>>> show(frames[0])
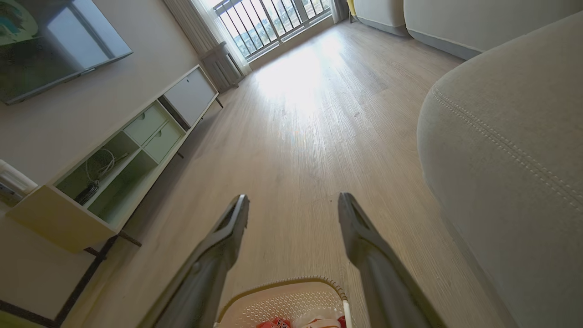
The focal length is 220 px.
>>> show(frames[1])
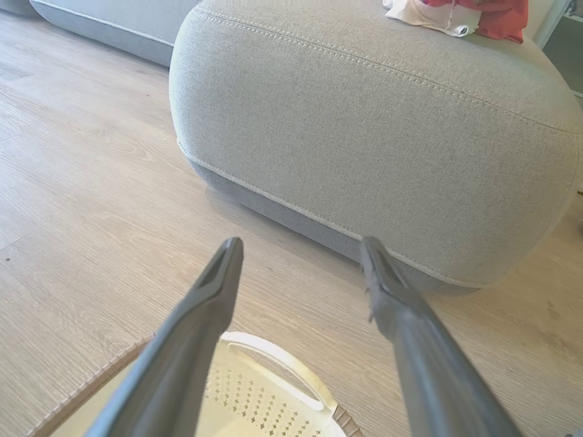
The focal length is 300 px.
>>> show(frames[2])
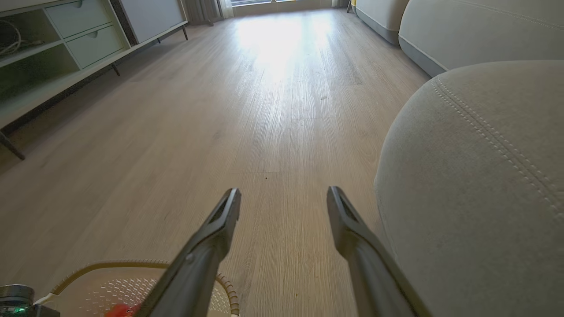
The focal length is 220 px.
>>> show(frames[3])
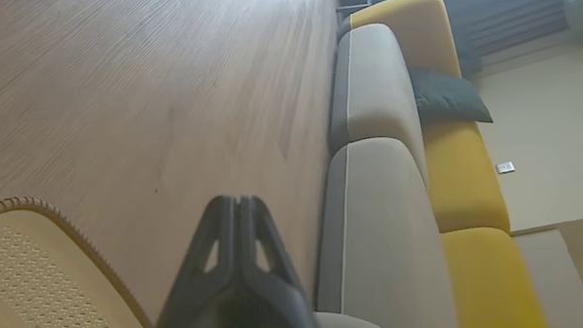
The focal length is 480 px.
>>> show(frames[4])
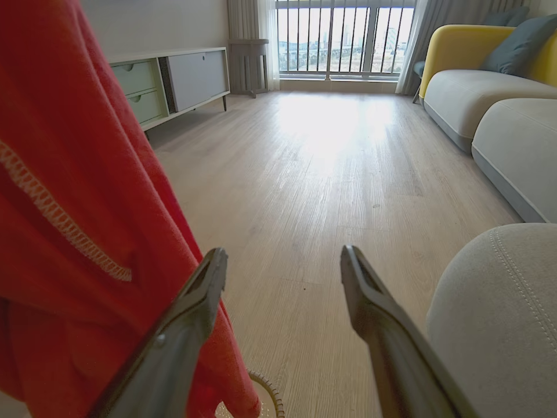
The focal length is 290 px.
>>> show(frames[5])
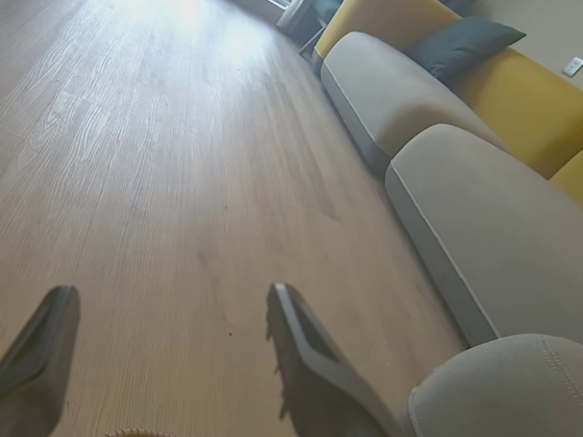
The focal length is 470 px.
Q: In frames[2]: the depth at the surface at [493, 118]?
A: 19.7cm
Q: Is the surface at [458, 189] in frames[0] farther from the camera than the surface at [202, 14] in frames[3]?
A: no
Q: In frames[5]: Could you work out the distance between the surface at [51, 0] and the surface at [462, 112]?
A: 162.6cm
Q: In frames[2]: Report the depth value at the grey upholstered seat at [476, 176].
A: 18.7cm
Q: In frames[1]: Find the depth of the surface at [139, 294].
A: 45.7cm
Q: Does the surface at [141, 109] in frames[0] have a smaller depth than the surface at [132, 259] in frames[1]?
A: no
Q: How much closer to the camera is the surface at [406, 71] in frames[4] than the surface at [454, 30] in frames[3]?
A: 60.8cm
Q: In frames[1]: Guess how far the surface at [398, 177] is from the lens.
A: 34.5cm
